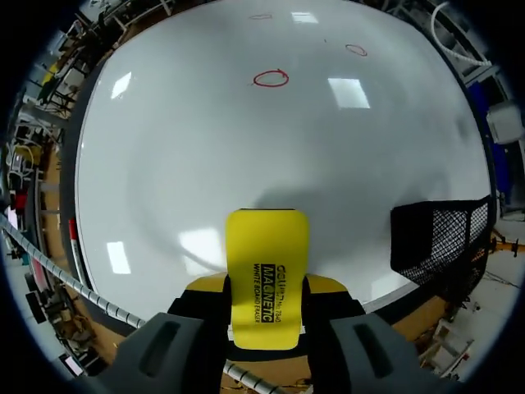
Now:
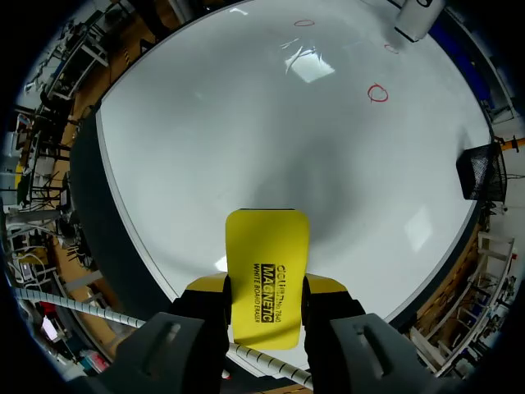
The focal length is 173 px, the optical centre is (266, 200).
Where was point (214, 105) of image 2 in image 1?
[143, 78]
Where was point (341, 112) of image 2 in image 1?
[206, 92]
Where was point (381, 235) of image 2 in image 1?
[183, 223]
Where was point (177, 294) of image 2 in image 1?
[78, 197]
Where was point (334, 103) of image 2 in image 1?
[206, 84]
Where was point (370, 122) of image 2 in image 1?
[230, 104]
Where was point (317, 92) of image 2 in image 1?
[201, 74]
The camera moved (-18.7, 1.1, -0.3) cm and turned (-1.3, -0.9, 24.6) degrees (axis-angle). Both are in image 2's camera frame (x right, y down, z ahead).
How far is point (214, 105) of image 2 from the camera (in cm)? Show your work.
In image 1: (143, 78)
Lens distortion: too large to triangulate
Depth ≈ 16.3 cm
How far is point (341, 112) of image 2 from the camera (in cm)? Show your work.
In image 1: (206, 92)
Lens distortion: too large to triangulate
Depth ≈ 15.6 cm
